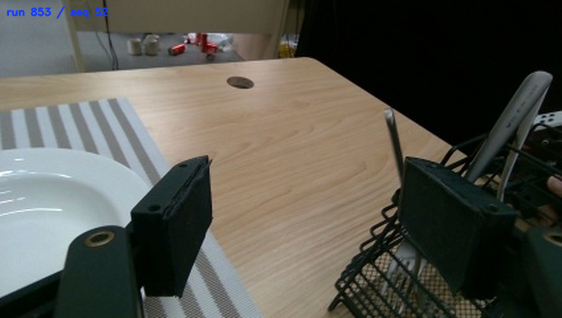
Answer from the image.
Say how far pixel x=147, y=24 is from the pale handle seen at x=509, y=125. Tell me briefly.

Close to 171 cm.

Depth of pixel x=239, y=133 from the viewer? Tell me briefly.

Close to 40 cm.

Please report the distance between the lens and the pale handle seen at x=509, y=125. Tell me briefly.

18 cm, roughly.

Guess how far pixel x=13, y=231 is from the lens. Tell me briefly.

Around 22 cm.

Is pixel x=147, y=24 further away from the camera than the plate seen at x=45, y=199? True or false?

True

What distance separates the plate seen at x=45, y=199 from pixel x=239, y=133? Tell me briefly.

roughly 22 cm

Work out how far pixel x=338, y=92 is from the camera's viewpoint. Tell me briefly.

It's roughly 57 cm from the lens.

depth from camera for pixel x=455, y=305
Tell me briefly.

Maybe 25 cm.

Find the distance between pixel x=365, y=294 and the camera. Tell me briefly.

Approximately 23 cm.

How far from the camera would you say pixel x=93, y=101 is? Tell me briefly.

I'd estimate 39 cm.

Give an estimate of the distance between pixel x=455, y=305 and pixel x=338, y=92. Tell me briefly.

Close to 41 cm.

